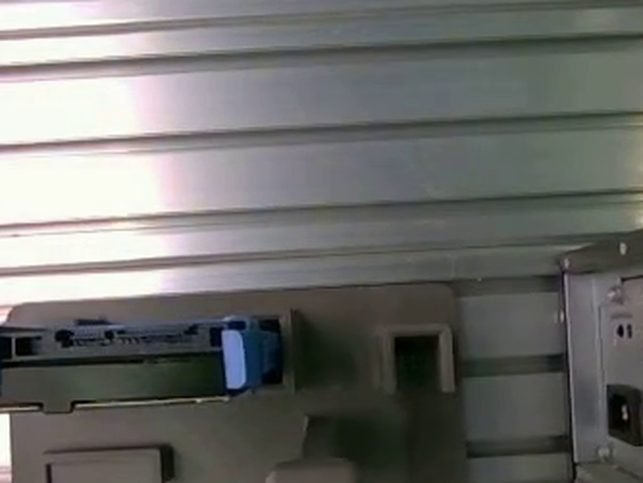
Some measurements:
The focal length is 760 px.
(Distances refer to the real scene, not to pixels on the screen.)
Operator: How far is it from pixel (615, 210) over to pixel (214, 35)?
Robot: It's about 21.8 cm.
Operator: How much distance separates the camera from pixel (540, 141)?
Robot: The depth is 38.2 cm.
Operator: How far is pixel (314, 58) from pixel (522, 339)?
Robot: Looks like 17.4 cm.
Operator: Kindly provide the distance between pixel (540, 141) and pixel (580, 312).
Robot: Somewhere around 8.8 cm.
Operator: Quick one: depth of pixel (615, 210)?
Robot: About 37.8 cm.
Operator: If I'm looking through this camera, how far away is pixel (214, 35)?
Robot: Depth: 39.1 cm.
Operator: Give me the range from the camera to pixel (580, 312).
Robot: About 36.1 cm.
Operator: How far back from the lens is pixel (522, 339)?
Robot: The camera is 37.0 cm from pixel (522, 339).
